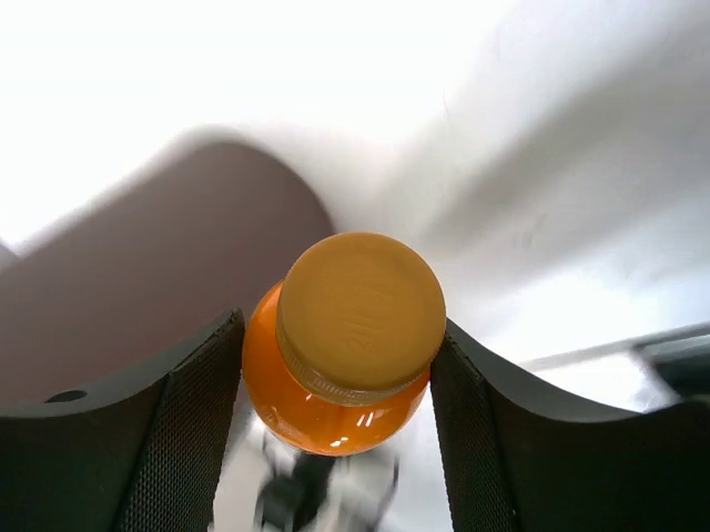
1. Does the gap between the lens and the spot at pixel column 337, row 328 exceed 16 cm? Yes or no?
No
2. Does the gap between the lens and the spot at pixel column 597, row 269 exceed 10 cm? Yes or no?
Yes
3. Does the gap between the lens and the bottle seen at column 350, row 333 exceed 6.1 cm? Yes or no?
Yes
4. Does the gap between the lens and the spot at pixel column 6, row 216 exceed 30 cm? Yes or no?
Yes
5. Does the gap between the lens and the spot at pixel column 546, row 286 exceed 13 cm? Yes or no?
Yes
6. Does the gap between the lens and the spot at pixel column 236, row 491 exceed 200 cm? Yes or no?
No
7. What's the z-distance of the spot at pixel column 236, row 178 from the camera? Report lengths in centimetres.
27.3 cm
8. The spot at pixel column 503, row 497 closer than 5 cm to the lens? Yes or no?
No
